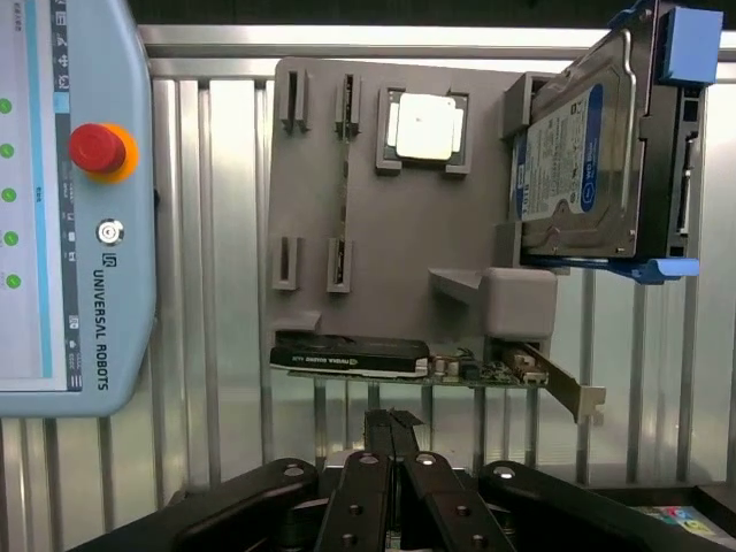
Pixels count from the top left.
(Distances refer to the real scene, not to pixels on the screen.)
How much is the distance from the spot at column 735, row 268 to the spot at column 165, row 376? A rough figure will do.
approx 436 mm
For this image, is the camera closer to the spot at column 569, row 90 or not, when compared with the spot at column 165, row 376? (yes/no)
Yes.
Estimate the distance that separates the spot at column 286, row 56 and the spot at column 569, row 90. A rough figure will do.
~187 mm
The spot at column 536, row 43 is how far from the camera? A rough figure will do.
Roughly 320 mm.
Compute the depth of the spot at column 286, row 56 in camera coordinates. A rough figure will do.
311 mm.
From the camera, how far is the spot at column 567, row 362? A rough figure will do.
Roughly 339 mm.
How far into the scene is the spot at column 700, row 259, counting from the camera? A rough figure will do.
About 339 mm.
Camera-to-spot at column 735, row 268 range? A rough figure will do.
Approximately 340 mm.
